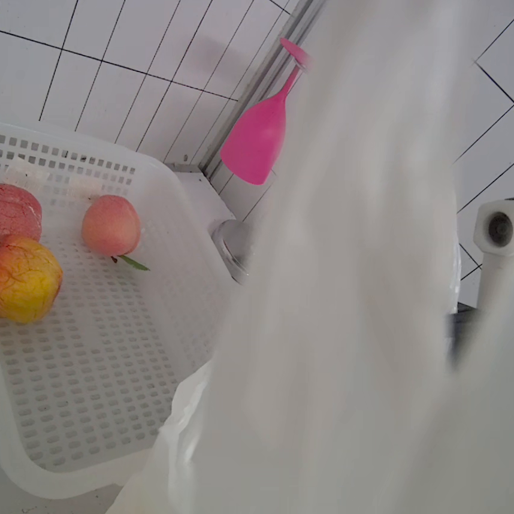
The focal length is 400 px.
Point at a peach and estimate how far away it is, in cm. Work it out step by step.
Position in the image: (111, 226)
Endpoints: (82, 225), (140, 225)
Apparent span = 140 − 82 = 58 px
Actual span ≈ 6.6 cm
Distance = focal length × actual span ÷ apparent span = 400 × 6.6 ÷ 58 = 45.5 cm
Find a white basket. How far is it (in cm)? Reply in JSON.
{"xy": [79, 375], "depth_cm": 39.8}
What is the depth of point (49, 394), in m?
0.37
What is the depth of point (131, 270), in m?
0.53
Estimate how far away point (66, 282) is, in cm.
45.1
